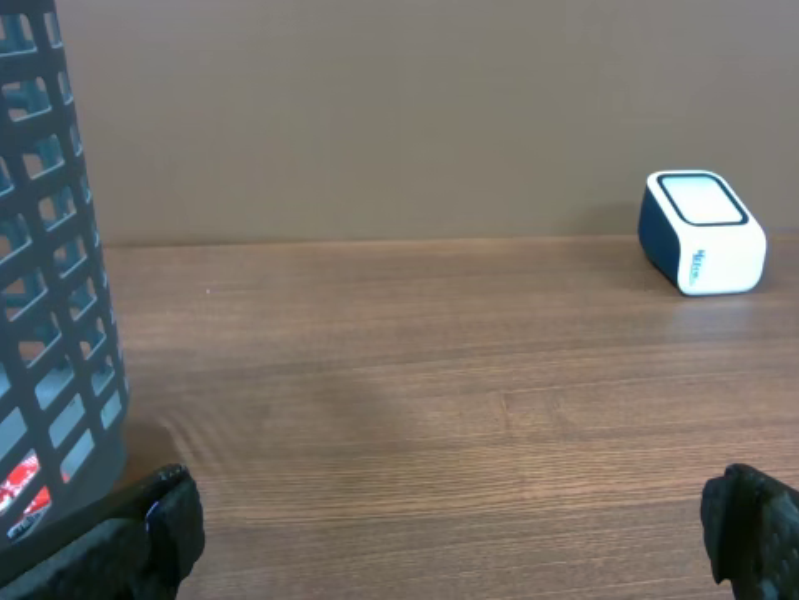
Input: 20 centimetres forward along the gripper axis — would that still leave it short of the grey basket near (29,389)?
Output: no
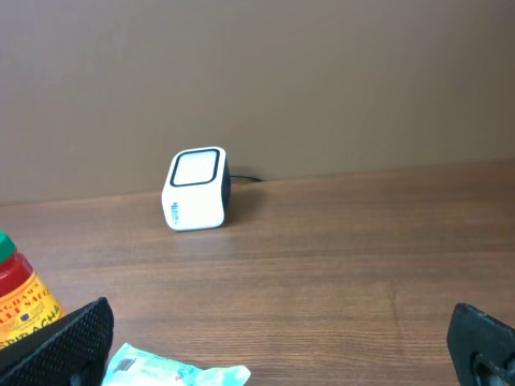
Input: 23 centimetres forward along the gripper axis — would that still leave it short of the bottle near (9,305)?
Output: no
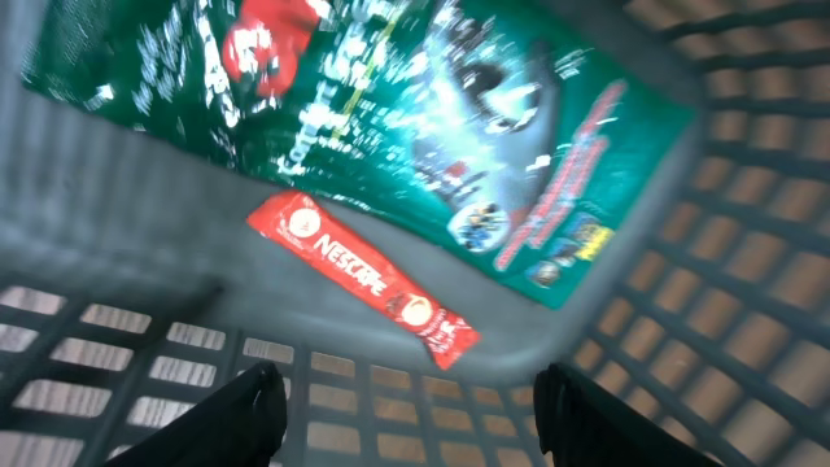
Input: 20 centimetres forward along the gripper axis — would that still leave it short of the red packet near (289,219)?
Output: no
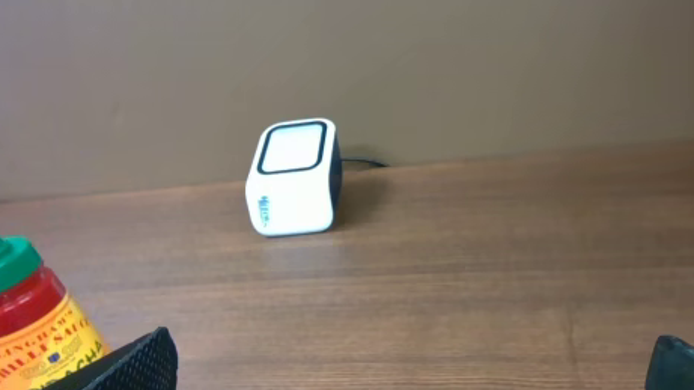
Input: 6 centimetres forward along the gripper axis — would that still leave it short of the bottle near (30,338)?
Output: yes
